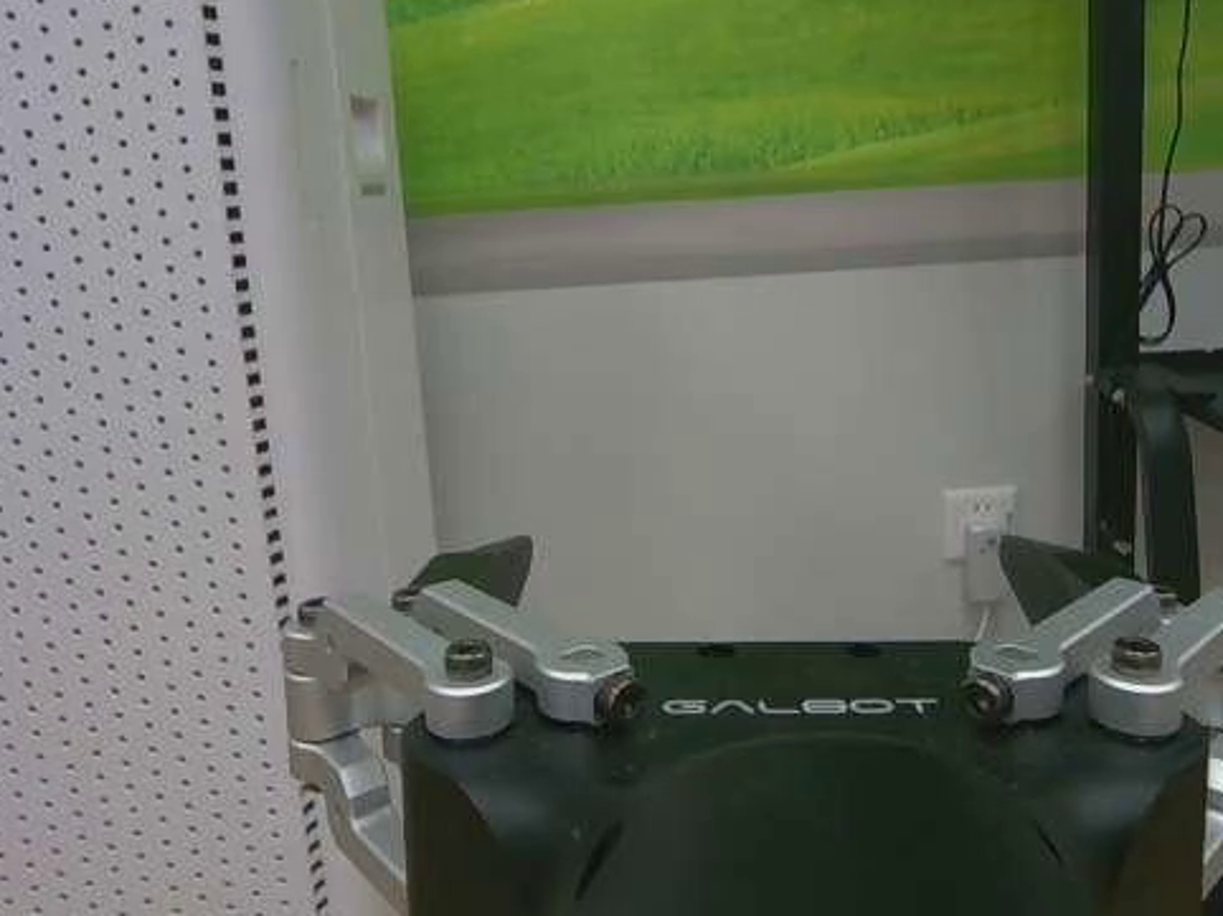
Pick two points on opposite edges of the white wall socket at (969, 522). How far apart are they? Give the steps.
Real span: about 7.5 cm
Endpoints: (945, 522), (1011, 522)
Span in pixels = 1011 - 945 = 66 px
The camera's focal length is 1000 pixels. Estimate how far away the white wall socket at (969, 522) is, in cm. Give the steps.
Distance from the camera = focal length * real span / span in pixels = 1000 * 7.5 / 66 = 113.6 cm
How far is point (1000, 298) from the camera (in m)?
1.109
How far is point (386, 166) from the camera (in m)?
0.803
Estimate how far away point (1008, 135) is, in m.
1.079
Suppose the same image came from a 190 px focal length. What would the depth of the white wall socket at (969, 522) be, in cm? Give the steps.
Distance from the camera = focal length * real span / span in pixels = 190 * 7.5 / 66 = 21.6 cm
